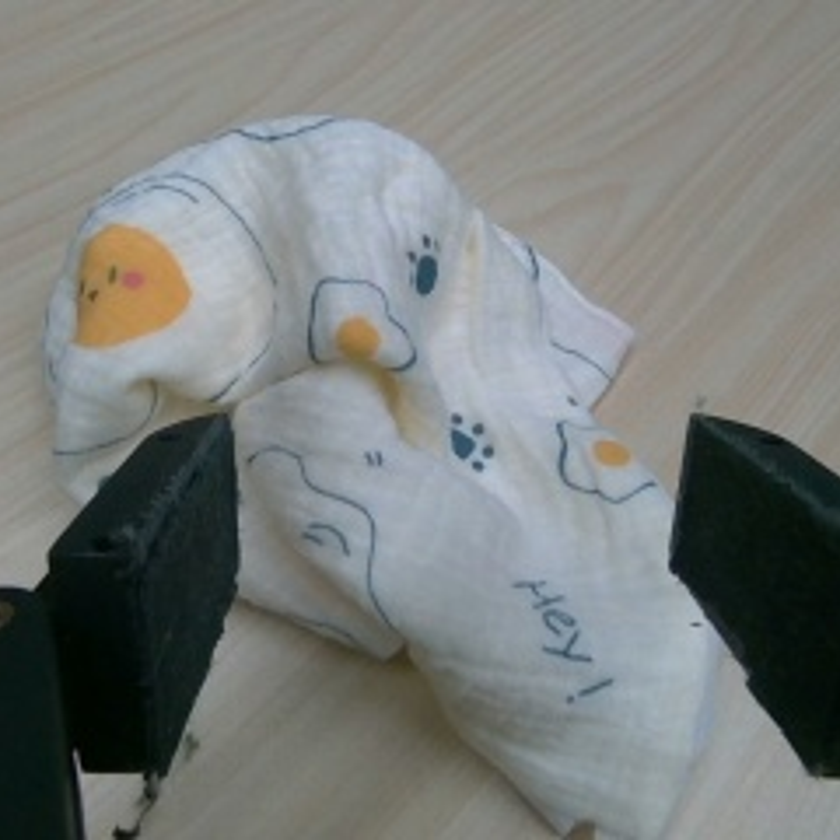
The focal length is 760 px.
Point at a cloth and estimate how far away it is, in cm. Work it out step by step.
Location: (295, 288)
Edges: (92, 215), (711, 642)
Apparent size = √((711 - 92)² + (642 - 215)²) = 752 px
Actual size ≈ 17.3 cm
Depth = focal length · actual size / apparent size = 760 · 17.3 / 752 = 17.5 cm
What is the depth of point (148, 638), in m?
0.07
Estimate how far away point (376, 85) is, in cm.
29.7
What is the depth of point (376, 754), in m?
0.17
